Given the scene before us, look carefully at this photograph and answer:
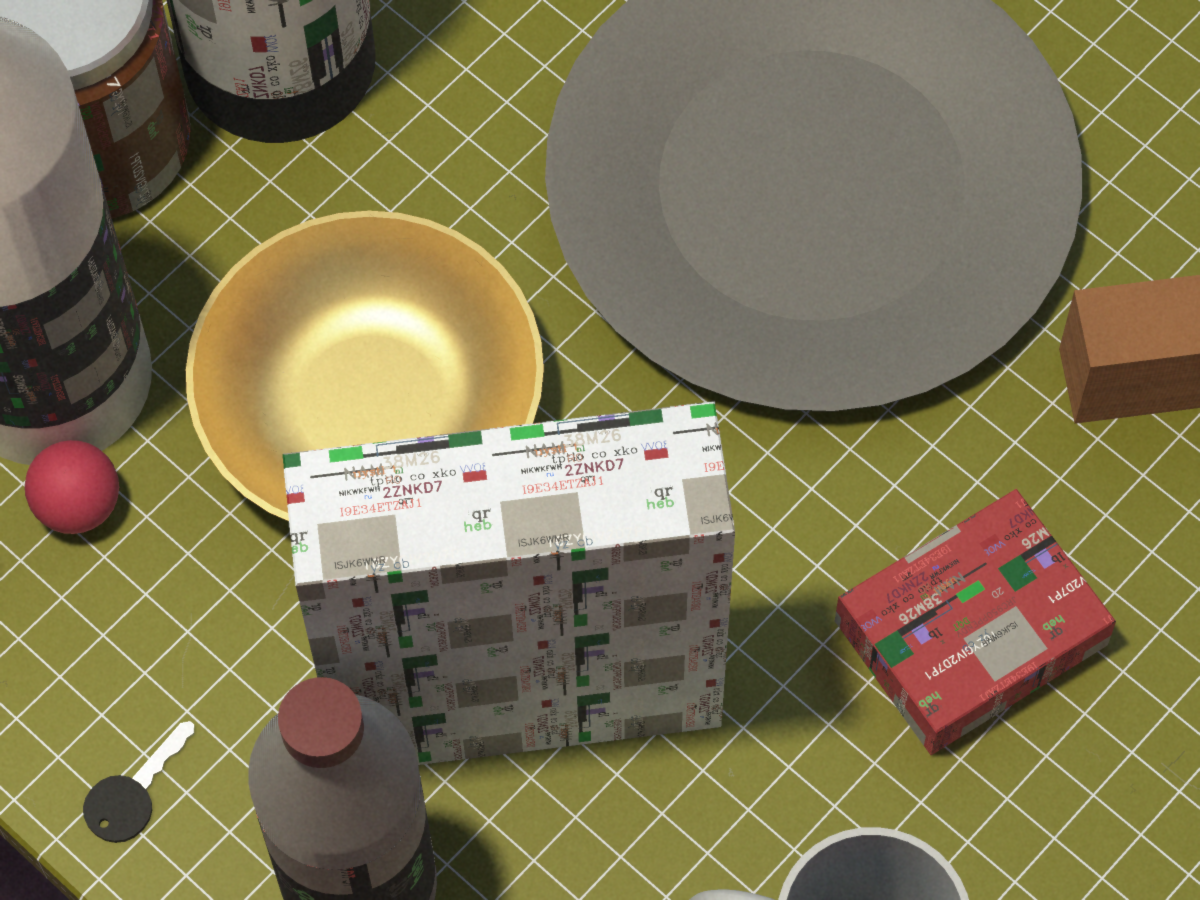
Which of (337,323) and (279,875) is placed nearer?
(279,875)

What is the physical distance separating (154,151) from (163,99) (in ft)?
0.098

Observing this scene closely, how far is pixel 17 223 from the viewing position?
131.9cm

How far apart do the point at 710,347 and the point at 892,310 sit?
0.274 ft

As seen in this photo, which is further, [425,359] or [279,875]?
[425,359]

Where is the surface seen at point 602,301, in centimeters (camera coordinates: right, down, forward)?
(0.1, -6.5, 152.2)

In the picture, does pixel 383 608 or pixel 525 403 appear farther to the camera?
pixel 525 403

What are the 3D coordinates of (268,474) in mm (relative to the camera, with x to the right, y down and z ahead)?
(-142, 10, 1494)

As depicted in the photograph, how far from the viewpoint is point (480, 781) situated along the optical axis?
145.3cm

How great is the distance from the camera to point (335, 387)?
152.3 cm

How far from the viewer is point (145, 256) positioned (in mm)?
1554

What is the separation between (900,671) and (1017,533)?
8.0cm

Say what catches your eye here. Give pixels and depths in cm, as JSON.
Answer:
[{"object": "plate", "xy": [814, 191], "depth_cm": 156.0}, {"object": "bottle", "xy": [341, 799], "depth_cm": 127.6}]

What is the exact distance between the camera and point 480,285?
1519 millimetres

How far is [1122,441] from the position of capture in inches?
59.59

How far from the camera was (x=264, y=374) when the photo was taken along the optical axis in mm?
1521

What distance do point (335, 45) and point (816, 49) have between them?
22.4 cm

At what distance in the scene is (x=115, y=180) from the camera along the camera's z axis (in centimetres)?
152.7
